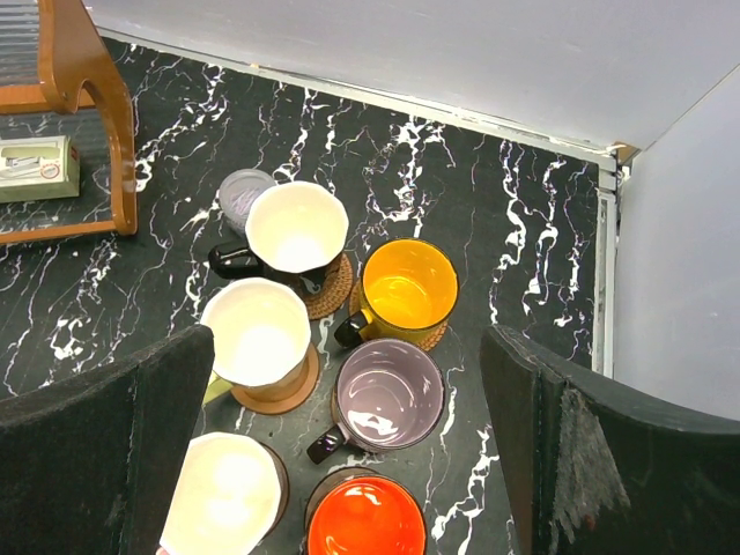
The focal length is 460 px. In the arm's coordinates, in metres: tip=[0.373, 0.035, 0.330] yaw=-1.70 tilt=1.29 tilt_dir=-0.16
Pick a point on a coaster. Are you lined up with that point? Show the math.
Coaster: at (263, 407)
Spot straight below the gripper: (327, 427)
Error right in the picture ≈ -0.062 m
Error up in the picture ≈ 0.017 m
Picture right, in the arm's axes = (cos(yaw), sin(yaw)) = (cos(-1.70), sin(-1.70)) = (-0.129, -0.992)
Picture up, in the arm's axes = (-sin(yaw), cos(yaw)) = (0.992, -0.129)
Move = error right * picture right + error up * picture up = -0.062 * (-0.129, -0.992) + 0.017 * (0.992, -0.129) = (0.025, 0.059) m
Goal = tip + move = (0.373, 0.035) + (0.025, 0.059) = (0.398, 0.094) m
Length of the move = sqrt(0.025^2 + 0.059^2) = 0.064 m
Lined up (within 0.02 m)? 0.064 >= 0.02, so no
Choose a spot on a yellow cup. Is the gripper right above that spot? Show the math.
Yellow cup: at (409, 288)
Spot straight below the gripper: (327, 427)
Error right in the picture ≈ 0.082 m
Error up in the picture ≈ 0.138 m
Picture right, in the arm's axes = (cos(yaw), sin(yaw)) = (cos(-1.70), sin(-1.70)) = (-0.129, -0.992)
Picture up, in the arm's axes = (-sin(yaw), cos(yaw)) = (0.992, -0.129)
Move = error right * picture right + error up * picture up = 0.082 * (-0.129, -0.992) + 0.138 * (0.992, -0.129) = (0.126, -0.099) m
Goal = tip + move = (0.373, 0.035) + (0.126, -0.099) = (0.499, -0.064) m
Length of the move = sqrt(0.126^2 + (-0.099)^2) = 0.160 m
Lined up (within 0.02 m)? 0.160 >= 0.02, so no
